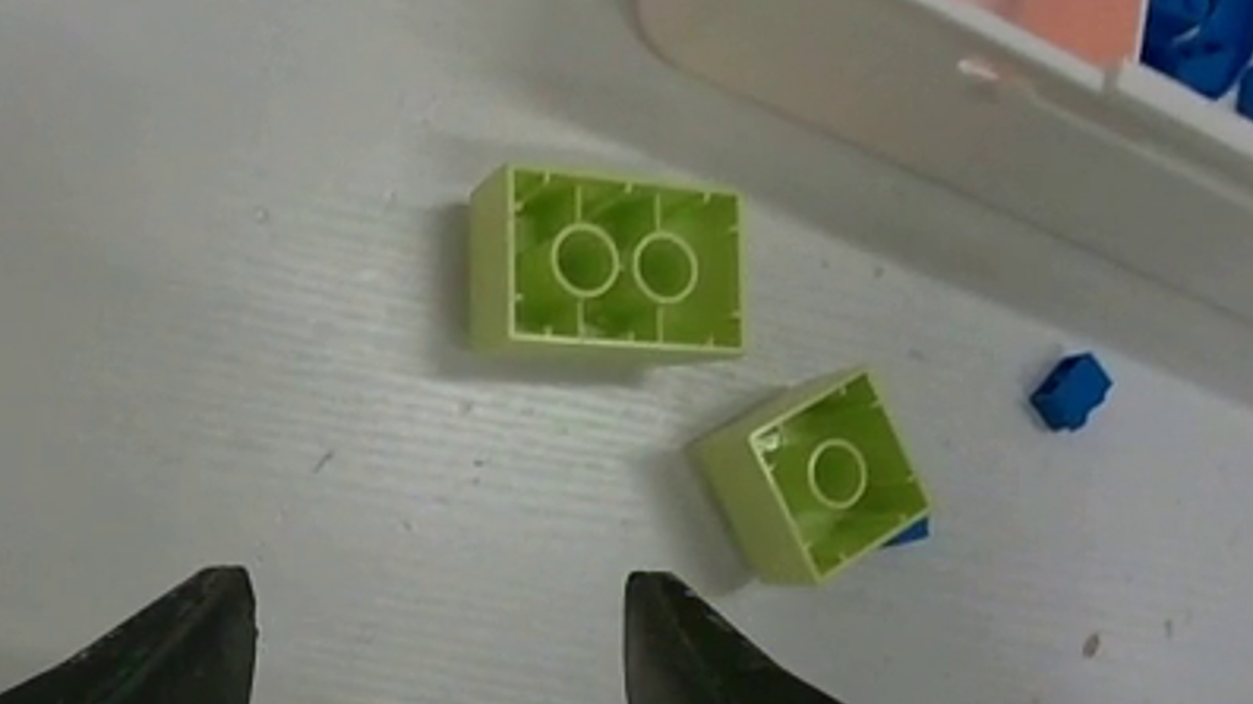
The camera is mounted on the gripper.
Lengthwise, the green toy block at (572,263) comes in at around 5.0 centimetres.
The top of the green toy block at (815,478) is 2.4 centimetres above the tabletop.
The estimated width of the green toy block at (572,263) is 3.1 centimetres.
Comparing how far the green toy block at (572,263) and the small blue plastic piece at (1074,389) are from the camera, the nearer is the green toy block.
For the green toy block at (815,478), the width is 3.6 centimetres.
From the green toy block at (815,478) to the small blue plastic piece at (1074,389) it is 7.7 centimetres.
